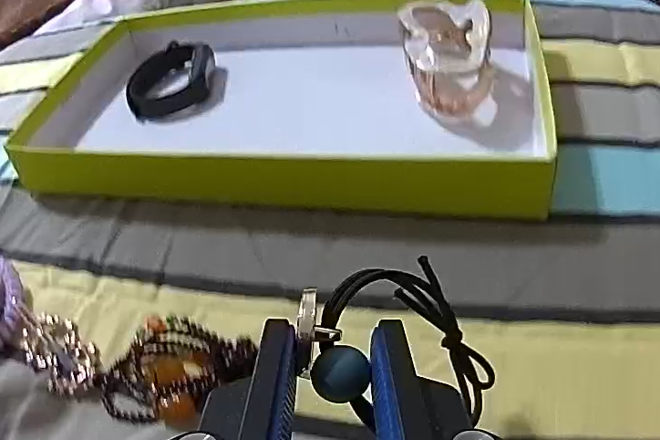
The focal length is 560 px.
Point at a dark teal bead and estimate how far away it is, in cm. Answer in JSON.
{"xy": [339, 373], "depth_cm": 11.5}
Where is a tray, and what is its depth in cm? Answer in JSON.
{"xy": [309, 118], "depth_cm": 29.7}
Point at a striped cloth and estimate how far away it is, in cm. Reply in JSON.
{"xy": [653, 324], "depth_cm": 17.8}
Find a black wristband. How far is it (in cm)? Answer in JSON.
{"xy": [177, 56], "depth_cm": 35.2}
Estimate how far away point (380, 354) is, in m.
0.106
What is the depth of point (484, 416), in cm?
16.8
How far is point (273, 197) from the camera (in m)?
0.248
